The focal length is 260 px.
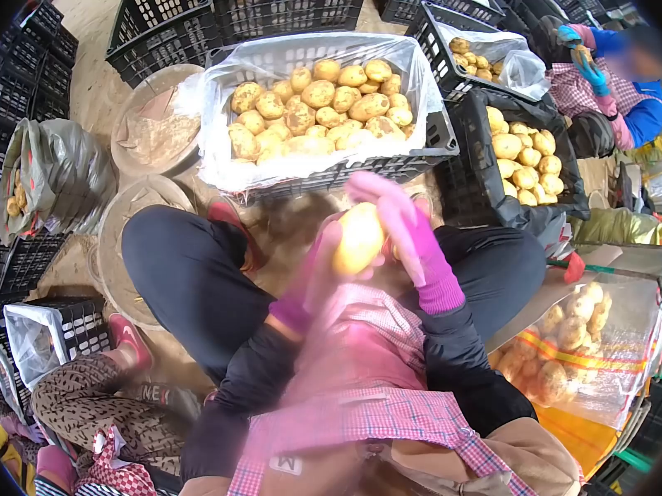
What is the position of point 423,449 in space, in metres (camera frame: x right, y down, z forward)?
(0.085, 0.185, 0.168)

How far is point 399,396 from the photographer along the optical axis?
0.26 metres

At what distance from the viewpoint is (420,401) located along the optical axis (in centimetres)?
24.3

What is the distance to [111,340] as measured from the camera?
57.2cm

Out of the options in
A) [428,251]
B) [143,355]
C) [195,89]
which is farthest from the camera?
[143,355]

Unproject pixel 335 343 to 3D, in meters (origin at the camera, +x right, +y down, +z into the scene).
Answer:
(0.006, 0.143, 0.363)

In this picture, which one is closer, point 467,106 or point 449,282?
point 449,282

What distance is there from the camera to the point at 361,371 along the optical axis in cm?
32.3

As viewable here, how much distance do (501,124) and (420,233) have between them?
0.51 metres

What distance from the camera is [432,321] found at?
303 mm

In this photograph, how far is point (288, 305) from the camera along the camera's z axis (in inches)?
12.09

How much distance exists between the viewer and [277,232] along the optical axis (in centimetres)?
68.3

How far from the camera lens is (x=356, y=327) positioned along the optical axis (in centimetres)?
38.6

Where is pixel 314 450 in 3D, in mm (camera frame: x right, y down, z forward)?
(-14, 173, 167)

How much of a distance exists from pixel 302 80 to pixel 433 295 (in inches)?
22.09

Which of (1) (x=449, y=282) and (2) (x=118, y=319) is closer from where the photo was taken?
(1) (x=449, y=282)

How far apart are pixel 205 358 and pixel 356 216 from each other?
0.901ft

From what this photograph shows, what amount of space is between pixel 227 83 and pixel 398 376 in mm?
697

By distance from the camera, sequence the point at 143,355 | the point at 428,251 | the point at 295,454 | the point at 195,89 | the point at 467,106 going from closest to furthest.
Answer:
the point at 295,454 → the point at 428,251 → the point at 195,89 → the point at 467,106 → the point at 143,355

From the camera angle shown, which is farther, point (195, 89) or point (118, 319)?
point (118, 319)

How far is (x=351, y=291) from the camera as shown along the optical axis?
42.2 cm

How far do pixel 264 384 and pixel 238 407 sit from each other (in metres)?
0.05

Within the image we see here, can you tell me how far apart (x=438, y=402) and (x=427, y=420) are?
0.04 m
